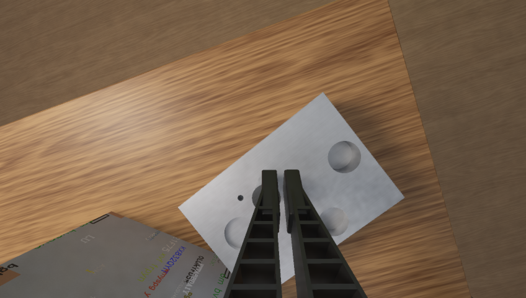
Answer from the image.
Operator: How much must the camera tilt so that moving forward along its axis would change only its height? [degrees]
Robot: 6
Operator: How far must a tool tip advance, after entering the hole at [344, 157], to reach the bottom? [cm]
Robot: 2.1
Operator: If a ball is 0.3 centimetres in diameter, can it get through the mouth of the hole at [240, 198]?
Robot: Yes
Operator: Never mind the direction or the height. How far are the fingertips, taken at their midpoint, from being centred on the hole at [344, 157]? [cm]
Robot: 5.7
